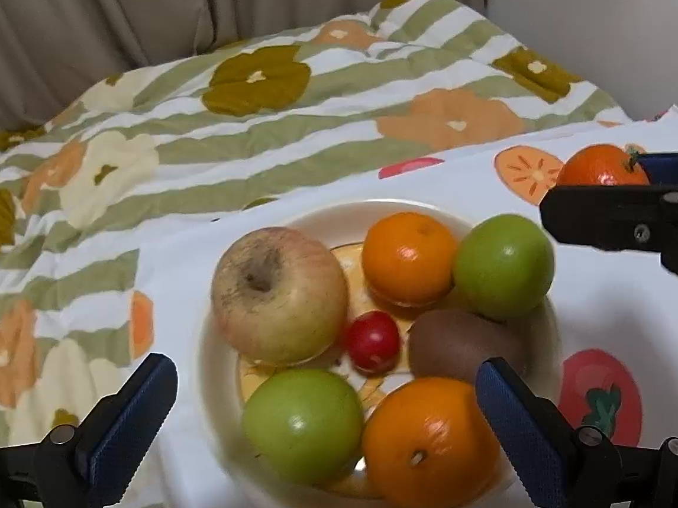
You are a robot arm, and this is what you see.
Query: Two claims: the small red tomato located at (373, 341) is to the left of the mandarin located at (603, 167), or the small red tomato located at (373, 341) is to the right of the mandarin located at (603, 167), from the camera's view. Which direction appears in the false claim: right or left?
Result: right
Query: If the mandarin located at (603, 167) tows the kiwi behind it, which way is the pair heading in the image, right or left?
Result: right
Query: Would a camera move just long enough to touch the mandarin located at (603, 167) be too short to touch the kiwi?
Result: yes
